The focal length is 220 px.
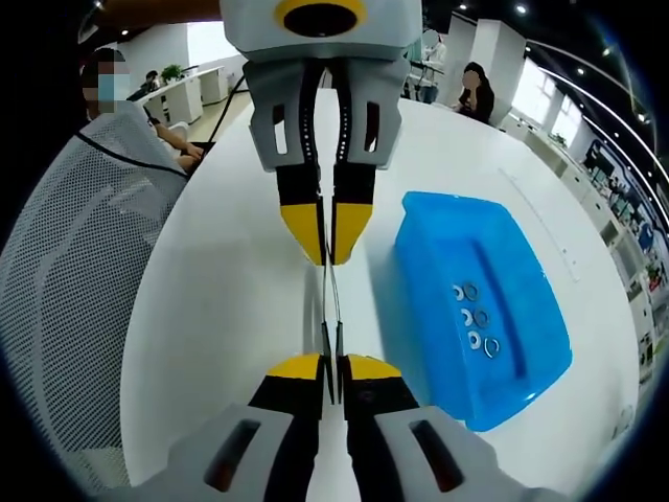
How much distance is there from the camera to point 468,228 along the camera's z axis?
19.1cm

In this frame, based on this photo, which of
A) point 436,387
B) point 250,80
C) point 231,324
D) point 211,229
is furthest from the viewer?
point 211,229

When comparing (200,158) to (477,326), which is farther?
(200,158)

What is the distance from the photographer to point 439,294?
4.63 inches

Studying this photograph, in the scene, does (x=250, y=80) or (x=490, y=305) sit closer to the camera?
(x=250, y=80)

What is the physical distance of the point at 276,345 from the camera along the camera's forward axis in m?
0.134

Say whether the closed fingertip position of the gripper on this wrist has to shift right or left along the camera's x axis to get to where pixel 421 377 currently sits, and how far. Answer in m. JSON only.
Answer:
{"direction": "right", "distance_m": 0.055}

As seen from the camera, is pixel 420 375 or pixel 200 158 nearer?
pixel 420 375

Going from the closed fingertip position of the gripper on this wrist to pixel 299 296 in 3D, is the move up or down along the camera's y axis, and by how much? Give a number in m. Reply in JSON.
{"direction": "up", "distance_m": 0.032}

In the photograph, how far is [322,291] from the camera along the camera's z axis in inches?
6.37

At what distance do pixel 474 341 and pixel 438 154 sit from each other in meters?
0.324

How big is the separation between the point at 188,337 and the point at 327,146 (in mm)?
295

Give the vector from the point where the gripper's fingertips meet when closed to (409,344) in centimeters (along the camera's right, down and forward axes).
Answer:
(4.8, 0.1, 1.6)

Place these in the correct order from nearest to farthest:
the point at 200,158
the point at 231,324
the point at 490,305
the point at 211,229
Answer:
the point at 231,324 → the point at 490,305 → the point at 211,229 → the point at 200,158

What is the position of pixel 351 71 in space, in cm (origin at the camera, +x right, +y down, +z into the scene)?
(0.8, -9.1, 8.2)

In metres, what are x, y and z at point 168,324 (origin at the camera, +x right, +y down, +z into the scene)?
(-0.129, 0.053, 0.129)

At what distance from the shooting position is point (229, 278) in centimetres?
16.0

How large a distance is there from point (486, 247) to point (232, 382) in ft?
0.834

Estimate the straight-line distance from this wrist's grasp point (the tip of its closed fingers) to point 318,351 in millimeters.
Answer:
18

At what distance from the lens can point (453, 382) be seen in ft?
0.308

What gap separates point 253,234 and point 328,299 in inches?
3.56

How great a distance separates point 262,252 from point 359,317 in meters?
0.094

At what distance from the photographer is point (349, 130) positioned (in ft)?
0.330

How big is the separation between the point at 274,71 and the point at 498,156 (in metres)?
0.581

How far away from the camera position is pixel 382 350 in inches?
5.44

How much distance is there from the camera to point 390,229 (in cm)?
20.7

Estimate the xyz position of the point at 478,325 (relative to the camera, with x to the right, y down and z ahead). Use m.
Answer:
(0.117, 0.057, 0.148)
